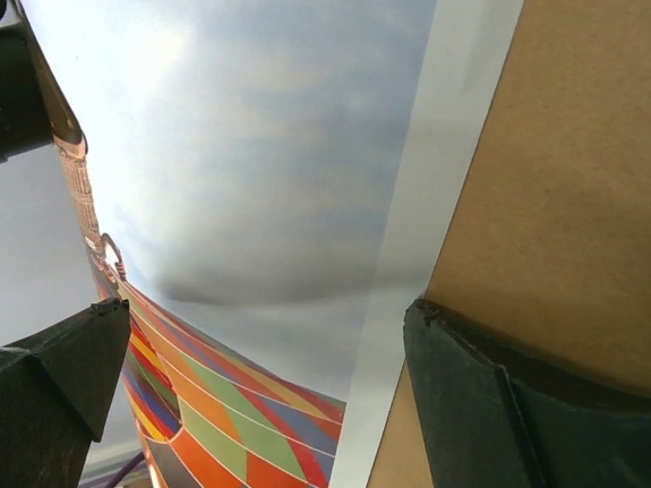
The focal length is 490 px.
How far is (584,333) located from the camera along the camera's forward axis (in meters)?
0.100

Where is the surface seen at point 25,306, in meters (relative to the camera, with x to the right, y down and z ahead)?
(-0.309, 0.064, 0.480)

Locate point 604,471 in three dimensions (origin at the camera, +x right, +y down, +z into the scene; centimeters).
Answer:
(3.3, 2.7, 6.0)

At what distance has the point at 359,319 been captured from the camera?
163 millimetres

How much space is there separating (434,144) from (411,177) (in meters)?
0.011

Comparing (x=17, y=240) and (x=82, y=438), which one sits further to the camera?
(x=17, y=240)

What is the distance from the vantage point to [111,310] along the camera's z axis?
0.130 metres

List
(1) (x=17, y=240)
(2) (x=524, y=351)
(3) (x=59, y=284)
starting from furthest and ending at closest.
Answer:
(3) (x=59, y=284) > (1) (x=17, y=240) > (2) (x=524, y=351)

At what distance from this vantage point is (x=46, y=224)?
1.460 ft

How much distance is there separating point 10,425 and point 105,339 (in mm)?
45

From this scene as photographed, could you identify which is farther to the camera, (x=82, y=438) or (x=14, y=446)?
(x=82, y=438)

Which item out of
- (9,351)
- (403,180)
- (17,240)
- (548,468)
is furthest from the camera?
(17,240)

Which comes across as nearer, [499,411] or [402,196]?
[499,411]

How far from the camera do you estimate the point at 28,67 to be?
21.1 cm

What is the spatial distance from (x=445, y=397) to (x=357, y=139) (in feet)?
0.229

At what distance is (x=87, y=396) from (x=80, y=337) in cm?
1.5

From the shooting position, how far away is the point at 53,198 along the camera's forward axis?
435mm

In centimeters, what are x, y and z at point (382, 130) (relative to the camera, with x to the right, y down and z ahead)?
(1.5, -3.0, 13.2)

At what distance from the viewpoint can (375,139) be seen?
0.440 feet

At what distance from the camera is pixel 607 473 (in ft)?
0.196

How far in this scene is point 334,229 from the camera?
150 mm
